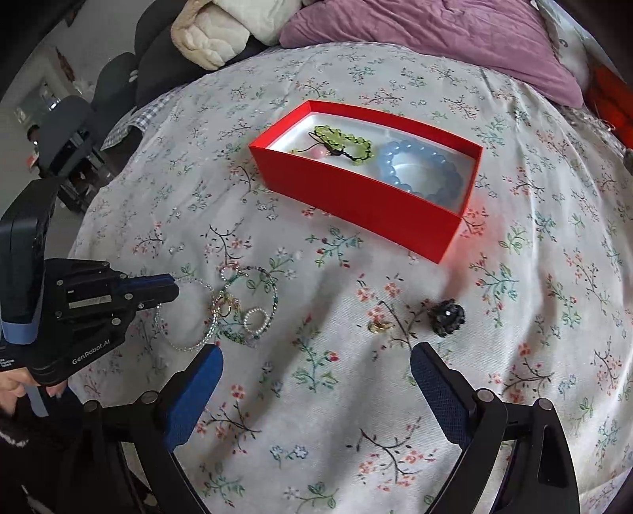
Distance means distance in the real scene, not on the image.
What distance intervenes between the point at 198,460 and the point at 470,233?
278mm

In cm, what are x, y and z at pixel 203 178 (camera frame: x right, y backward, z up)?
(-13.9, -25.8, 12.2)

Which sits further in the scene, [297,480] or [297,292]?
[297,292]

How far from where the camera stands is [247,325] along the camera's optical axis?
176 millimetres

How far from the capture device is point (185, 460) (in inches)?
4.95

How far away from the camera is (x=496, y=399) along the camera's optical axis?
0.06 m

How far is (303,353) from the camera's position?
0.499 ft

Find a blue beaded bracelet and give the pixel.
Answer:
[423,170]

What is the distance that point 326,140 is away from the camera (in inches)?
7.58

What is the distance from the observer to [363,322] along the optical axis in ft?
0.52

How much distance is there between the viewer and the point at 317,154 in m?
0.18

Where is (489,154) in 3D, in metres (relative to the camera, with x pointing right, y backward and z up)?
(0.194, -0.197, 0.140)

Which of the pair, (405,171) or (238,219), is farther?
(238,219)

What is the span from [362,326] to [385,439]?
0.248ft

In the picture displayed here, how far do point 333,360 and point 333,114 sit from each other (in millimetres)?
225

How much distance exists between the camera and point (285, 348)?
0.16 metres

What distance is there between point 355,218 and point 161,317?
0.622 feet

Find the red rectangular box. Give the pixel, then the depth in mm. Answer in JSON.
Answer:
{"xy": [356, 205], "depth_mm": 171}

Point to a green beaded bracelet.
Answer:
(344, 144)

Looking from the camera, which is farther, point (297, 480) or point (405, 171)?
point (405, 171)
